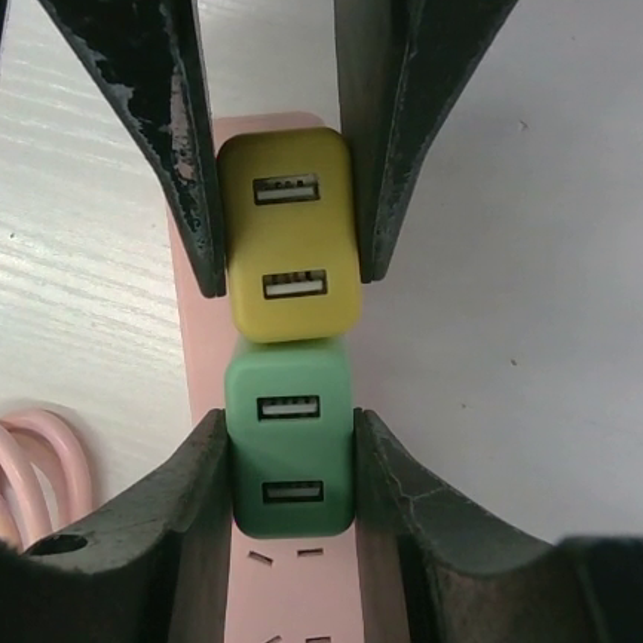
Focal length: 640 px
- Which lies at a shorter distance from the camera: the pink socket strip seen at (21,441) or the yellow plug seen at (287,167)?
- The yellow plug
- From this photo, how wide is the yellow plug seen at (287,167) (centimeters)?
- About 2.3 centimeters
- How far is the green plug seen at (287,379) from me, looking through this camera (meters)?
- About 0.126 meters
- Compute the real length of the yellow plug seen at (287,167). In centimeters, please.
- About 3.9 centimeters
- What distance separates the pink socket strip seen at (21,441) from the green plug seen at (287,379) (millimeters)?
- About 115 millimeters
